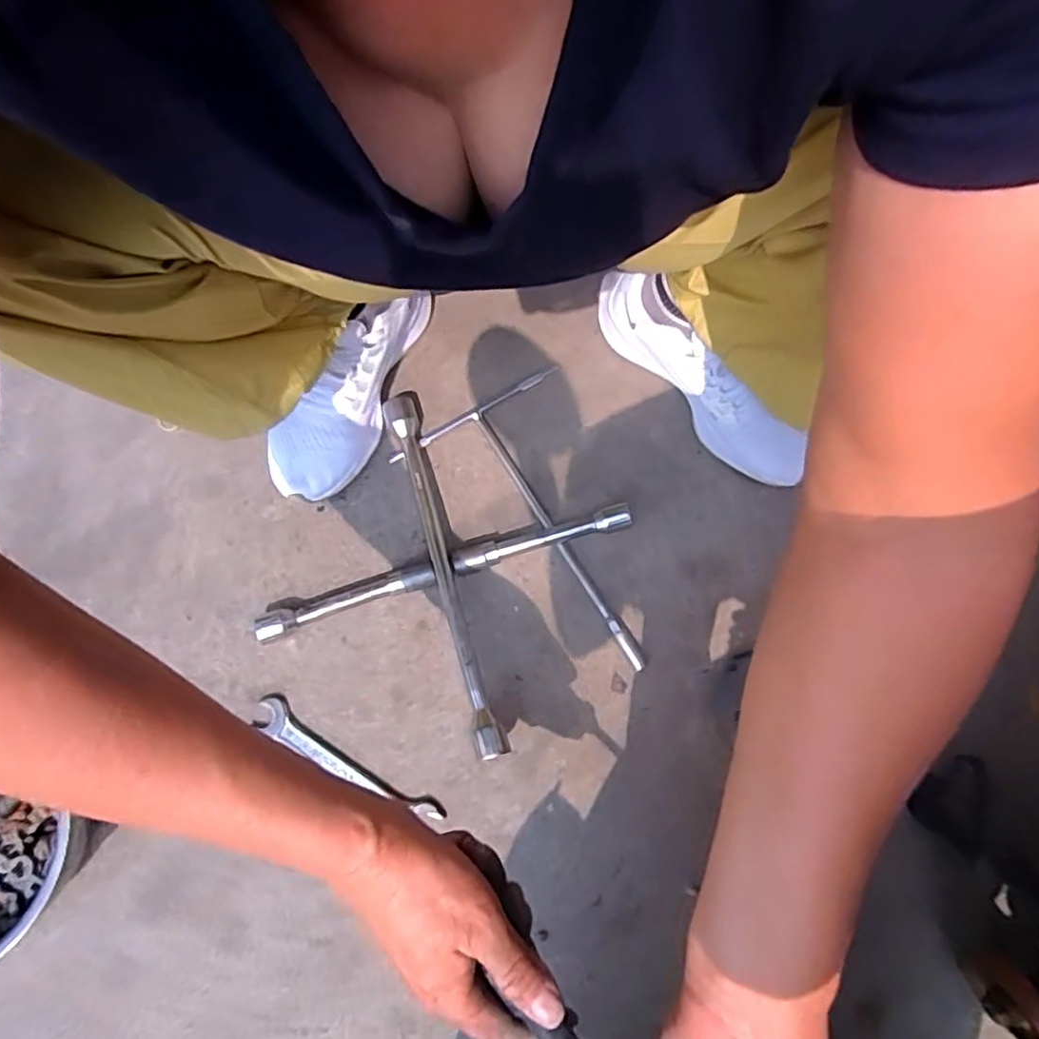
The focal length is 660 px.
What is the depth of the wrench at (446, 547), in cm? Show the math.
Edges: (253, 628), (632, 516)
Real size parallel to the image plane: about 35.6 cm
Size in the image = sqrt((632 - 253)^2 + (628 - 516)^2) = 395 px
Distance from the camera = focal length * real size / size in the image = 660 * 35.6 / 395 = 59.5 cm
